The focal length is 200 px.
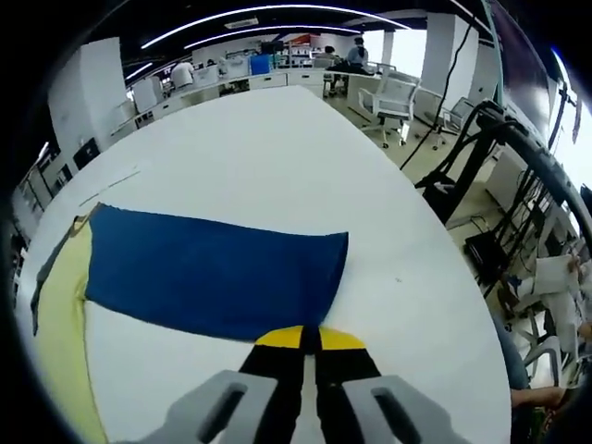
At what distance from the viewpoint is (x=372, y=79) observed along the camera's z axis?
1.822 metres

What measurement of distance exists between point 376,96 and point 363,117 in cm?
109.3

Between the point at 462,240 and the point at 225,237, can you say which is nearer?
the point at 225,237

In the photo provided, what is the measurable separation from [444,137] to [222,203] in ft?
11.738

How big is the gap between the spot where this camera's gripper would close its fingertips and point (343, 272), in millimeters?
43

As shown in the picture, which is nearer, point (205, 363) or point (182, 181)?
point (205, 363)

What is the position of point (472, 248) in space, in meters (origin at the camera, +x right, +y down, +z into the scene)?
(1.228, 0.085, 1.058)

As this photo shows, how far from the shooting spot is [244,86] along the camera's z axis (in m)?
3.432

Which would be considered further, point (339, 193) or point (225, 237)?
point (339, 193)

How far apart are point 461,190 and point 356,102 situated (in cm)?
300.5

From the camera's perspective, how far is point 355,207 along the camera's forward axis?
202 mm

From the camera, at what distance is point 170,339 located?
0.114 m

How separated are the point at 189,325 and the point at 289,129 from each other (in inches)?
14.27

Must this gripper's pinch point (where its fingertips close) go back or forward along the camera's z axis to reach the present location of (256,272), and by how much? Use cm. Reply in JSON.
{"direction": "forward", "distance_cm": 2.2}

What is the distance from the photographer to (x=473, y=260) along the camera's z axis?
1.051 meters

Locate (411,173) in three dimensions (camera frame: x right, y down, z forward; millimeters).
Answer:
(1035, -627, 1656)

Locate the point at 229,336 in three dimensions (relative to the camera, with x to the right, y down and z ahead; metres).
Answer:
(-0.055, 0.072, 0.120)

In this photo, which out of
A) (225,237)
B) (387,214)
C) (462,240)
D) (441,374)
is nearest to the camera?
(441,374)

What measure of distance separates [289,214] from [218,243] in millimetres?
76

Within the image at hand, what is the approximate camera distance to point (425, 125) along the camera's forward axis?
2817 mm

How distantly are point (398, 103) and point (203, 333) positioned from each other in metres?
2.324

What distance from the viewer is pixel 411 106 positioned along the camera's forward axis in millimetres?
1569

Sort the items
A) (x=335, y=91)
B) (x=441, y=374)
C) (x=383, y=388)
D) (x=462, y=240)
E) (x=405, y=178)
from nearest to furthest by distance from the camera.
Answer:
(x=383, y=388)
(x=441, y=374)
(x=405, y=178)
(x=462, y=240)
(x=335, y=91)

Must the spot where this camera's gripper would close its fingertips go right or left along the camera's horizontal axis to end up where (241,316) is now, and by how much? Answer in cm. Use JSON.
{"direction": "left", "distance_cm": 5.8}

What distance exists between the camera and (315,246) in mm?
165

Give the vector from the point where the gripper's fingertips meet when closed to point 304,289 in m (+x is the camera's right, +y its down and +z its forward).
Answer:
(-0.012, -0.017, 0.013)

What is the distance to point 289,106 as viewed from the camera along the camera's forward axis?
455 millimetres
